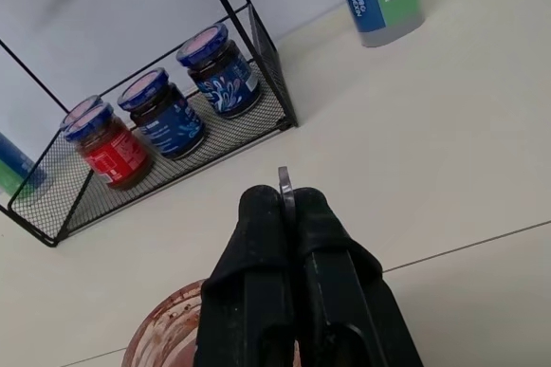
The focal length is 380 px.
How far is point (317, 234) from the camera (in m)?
0.071
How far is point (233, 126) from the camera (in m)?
0.377
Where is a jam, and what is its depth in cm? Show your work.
Pixel: (221, 72)
Edges: (196, 35), (245, 111)
Apparent size = √((245 - 196)² + (111 - 35)²) = 90 px
Physical size ≈ 8.9 cm
Depth = focal length × physical size / apparent size = 380 × 8.9 / 90 = 37.6 cm
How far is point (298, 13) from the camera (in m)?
0.464
